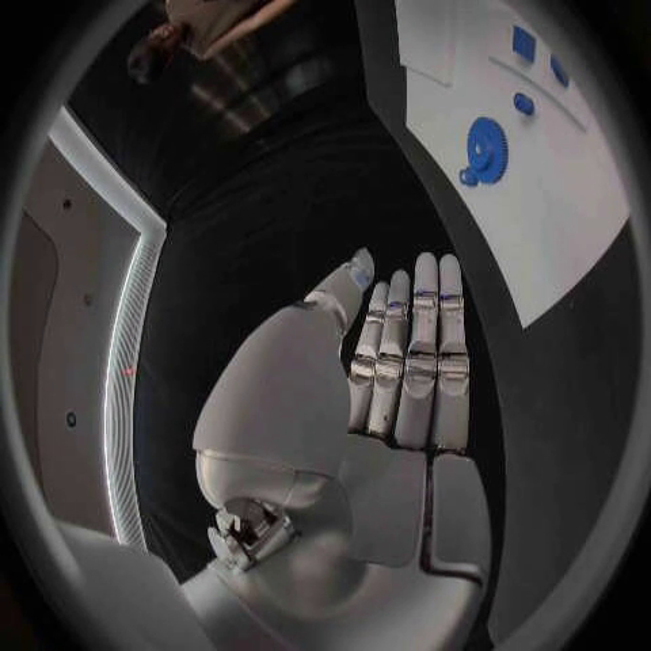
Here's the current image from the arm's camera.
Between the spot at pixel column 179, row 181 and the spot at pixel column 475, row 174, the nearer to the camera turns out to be the spot at pixel column 475, row 174.
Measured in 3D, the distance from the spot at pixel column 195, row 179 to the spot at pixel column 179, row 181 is thirteen centimetres.
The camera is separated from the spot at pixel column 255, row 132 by eighty-five centimetres.
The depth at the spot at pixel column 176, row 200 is ninety-six centimetres.
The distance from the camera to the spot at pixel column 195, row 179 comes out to ninety-two centimetres.
